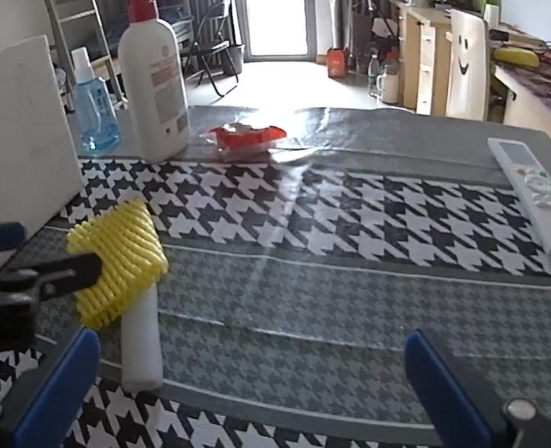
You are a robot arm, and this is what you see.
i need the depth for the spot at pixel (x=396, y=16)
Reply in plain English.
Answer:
From where the picture was taken, the spot at pixel (x=396, y=16) is about 271.0cm away.
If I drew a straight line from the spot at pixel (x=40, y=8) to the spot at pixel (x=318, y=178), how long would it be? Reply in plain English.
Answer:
Taking depth into account, the spot at pixel (x=40, y=8) and the spot at pixel (x=318, y=178) are 346.9cm apart.
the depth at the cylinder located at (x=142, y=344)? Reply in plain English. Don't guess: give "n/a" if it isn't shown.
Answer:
The cylinder located at (x=142, y=344) appears at a camera distance of 19.0cm.
